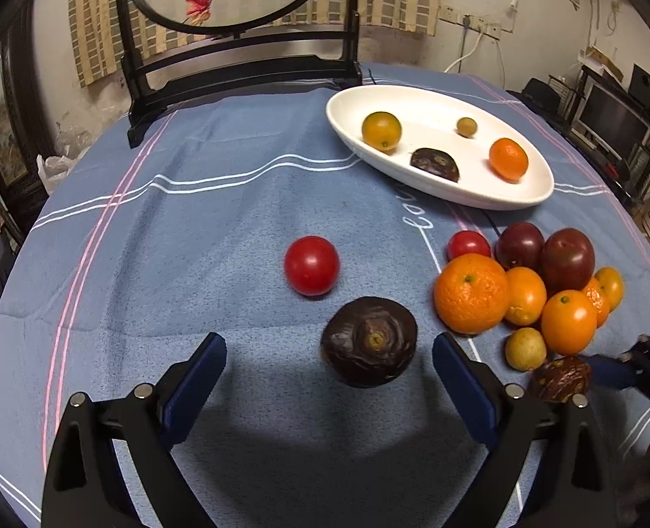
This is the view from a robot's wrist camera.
Input: Need depth of the point at (352,318) from the camera. Use metres. A rough figure will do.
Output: 0.12 meters
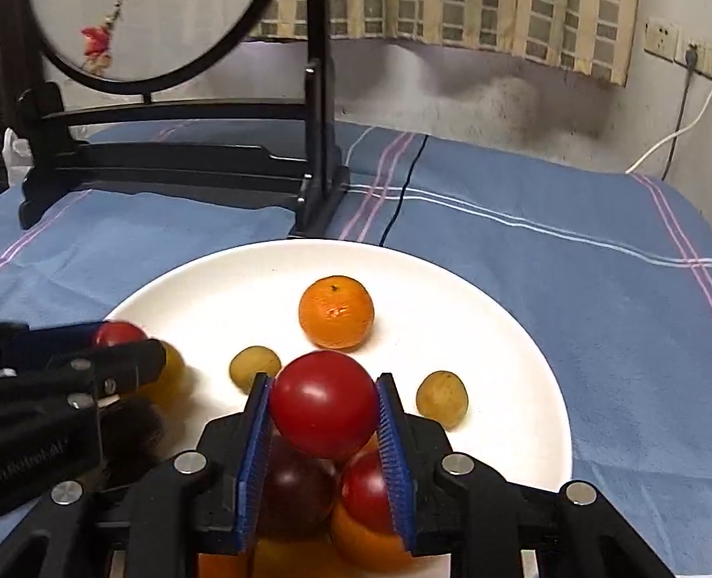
Input: Need depth of the point at (7,366) from the camera. Use metres. A rough figure will do.
Output: 0.11 meters
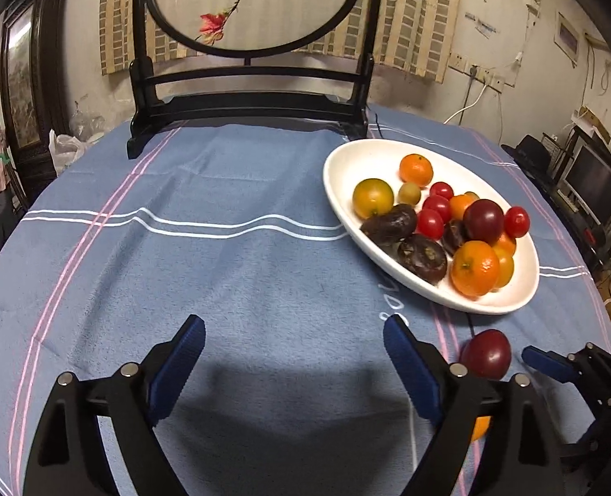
Input: Need depth of the point at (144,387) from the camera. Use metres. A rough figure will do.
Output: 0.06 meters
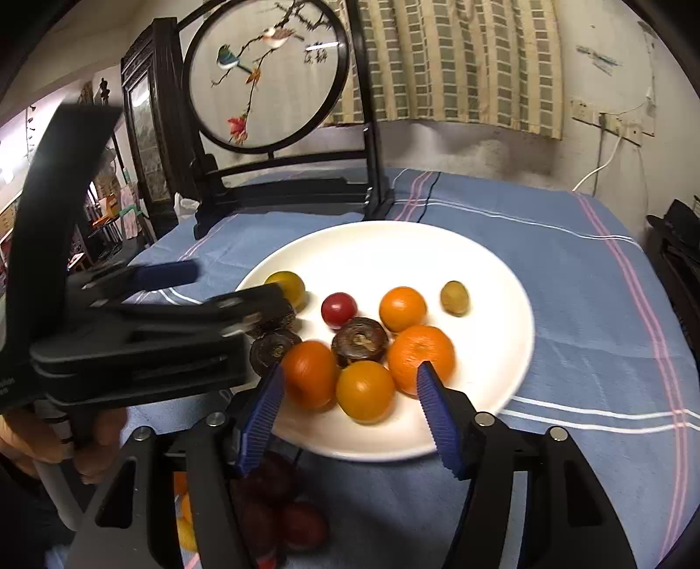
Input: Need depth of the point at (466,213) from the camera. Use metres. A rough figure will do.
Output: 0.37 meters
